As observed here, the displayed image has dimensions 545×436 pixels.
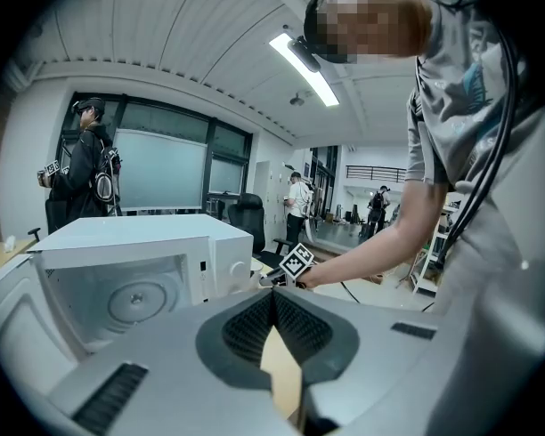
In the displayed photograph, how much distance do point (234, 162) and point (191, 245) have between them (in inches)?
120.11

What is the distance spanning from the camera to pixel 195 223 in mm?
340

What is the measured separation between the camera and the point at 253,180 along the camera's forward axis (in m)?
2.96

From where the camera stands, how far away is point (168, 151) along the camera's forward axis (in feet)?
6.20

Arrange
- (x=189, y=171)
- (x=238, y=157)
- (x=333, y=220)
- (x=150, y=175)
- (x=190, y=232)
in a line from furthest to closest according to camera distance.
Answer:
(x=333, y=220)
(x=238, y=157)
(x=189, y=171)
(x=150, y=175)
(x=190, y=232)

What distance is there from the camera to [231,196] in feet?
9.83

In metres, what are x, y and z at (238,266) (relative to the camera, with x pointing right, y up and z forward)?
(-0.079, -0.111, 0.291)

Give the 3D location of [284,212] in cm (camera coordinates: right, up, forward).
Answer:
(29.2, 14.1, 324.2)

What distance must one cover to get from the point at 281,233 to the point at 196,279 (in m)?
3.14

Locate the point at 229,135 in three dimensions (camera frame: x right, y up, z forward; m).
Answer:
(-0.976, 1.874, 2.705)

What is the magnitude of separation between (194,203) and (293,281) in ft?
8.78

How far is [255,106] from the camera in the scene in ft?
7.43

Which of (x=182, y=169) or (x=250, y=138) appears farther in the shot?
(x=250, y=138)

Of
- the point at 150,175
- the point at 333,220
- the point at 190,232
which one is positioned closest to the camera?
the point at 190,232

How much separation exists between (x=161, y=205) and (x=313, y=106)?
3.33 m

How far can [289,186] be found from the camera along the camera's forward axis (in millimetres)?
3171

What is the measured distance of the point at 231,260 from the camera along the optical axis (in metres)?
0.28

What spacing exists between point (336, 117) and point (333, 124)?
0.969 feet

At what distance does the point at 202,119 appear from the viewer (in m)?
2.17

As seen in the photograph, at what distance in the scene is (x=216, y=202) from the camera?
9.154 feet

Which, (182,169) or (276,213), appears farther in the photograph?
(276,213)

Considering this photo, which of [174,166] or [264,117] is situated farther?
[264,117]

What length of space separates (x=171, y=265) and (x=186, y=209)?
2415mm
